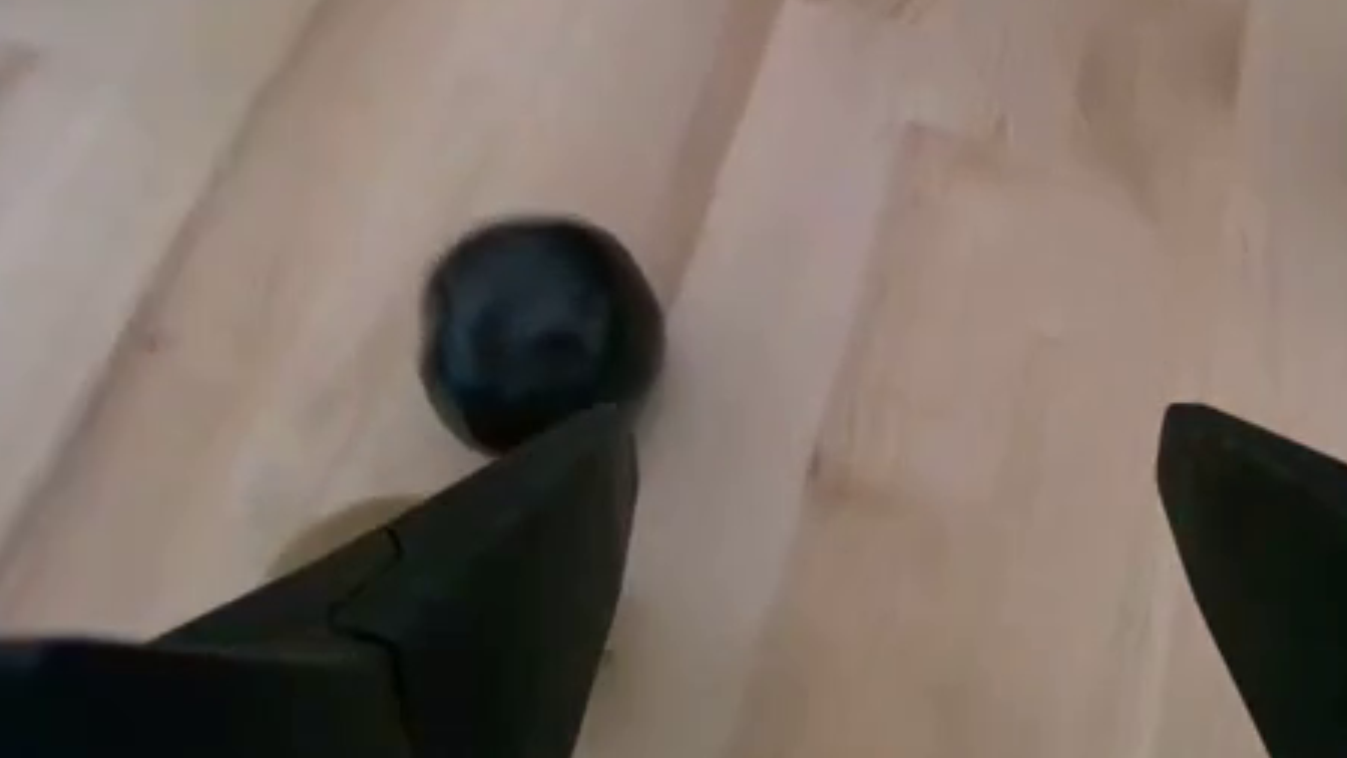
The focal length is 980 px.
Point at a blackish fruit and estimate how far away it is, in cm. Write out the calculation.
Pixel: (539, 305)
Edge pixels: (420, 363), (649, 288)
Size in the image = √((649 - 420)² + (363 - 288)²) = 241 px
Physical size ≈ 5.2 cm
Depth = focal length · physical size / size in the image = 980 · 5.2 / 241 = 21.1 cm
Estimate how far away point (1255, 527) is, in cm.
8.7
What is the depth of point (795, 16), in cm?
29.6
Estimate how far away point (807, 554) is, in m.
0.24
